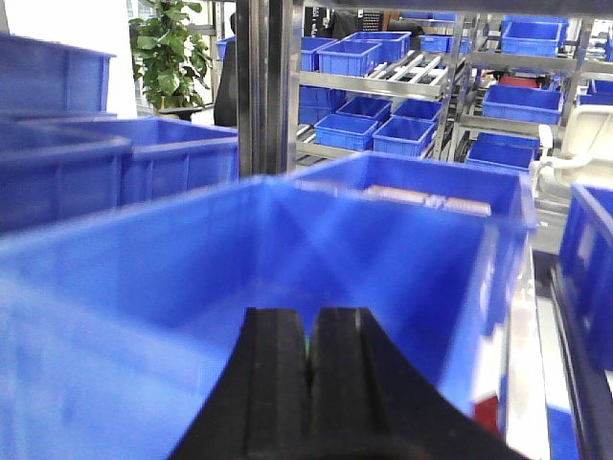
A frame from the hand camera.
- Need the closer of point [599, 255] and point [416, 415] to the camera.
- Point [416, 415]
- Need the closer of point [436, 198] and point [188, 223] to the camera.
- Point [188, 223]
- Need the closer of point [447, 287] and point [56, 307] to the camera.
- Point [56, 307]
- What depth does the camera see point [578, 139] at? Use inches. Roughly is fine.
- 83 in
- Give an estimate of the distance between point [416, 415] and point [436, 198]. Use inches. Roughly is fine.
- 38 in
- For the log: distance between point [599, 255] and point [188, 223]? Use inches. Roughly is fine.
- 20 in
